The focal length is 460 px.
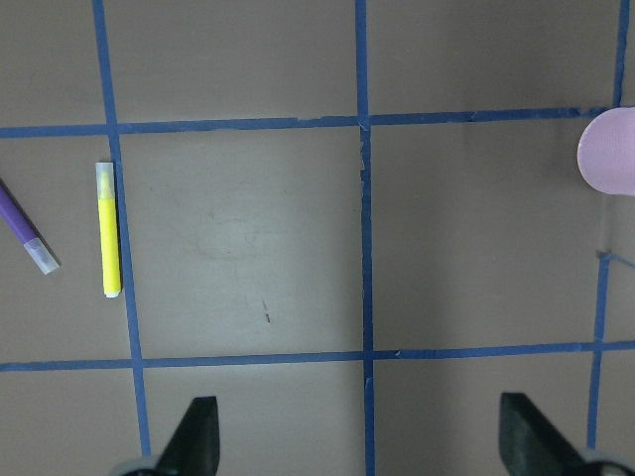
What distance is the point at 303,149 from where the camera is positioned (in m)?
0.445

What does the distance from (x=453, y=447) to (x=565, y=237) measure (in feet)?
0.833

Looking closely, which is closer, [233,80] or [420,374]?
[233,80]

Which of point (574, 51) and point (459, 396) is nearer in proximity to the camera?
point (574, 51)

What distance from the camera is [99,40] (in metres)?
0.426

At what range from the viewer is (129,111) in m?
0.438

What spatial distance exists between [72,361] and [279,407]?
222 millimetres

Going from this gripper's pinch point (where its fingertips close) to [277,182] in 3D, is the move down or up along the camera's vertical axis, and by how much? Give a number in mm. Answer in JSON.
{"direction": "up", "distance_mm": 113}

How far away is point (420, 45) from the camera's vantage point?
1.410ft

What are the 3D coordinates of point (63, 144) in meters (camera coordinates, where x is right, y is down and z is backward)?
(-0.248, -0.092, -0.442)

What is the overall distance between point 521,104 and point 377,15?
161mm

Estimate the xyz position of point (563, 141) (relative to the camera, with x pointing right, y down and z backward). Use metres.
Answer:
(0.236, -0.096, -0.446)

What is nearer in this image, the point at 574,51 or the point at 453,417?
the point at 574,51

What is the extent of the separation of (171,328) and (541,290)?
15.09 inches

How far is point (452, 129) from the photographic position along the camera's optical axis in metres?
0.444

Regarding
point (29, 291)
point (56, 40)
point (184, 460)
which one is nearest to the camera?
point (184, 460)

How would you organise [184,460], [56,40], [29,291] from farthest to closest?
[29,291] → [56,40] → [184,460]

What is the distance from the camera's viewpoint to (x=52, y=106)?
436 millimetres

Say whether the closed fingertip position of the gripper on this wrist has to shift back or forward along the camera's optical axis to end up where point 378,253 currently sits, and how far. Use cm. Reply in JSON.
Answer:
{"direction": "forward", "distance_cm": 30.4}

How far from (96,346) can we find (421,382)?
34.2cm

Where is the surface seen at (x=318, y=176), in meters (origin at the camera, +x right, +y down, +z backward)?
(-0.001, -0.063, -0.450)

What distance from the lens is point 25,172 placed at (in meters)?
0.446

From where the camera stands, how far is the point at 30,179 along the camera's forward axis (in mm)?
448

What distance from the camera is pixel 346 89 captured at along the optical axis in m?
0.436

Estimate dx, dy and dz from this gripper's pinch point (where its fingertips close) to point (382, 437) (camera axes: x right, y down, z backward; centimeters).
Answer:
(5.5, 15.8, -34.0)

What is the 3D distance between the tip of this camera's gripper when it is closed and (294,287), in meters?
0.312

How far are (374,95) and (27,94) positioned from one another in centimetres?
32.9
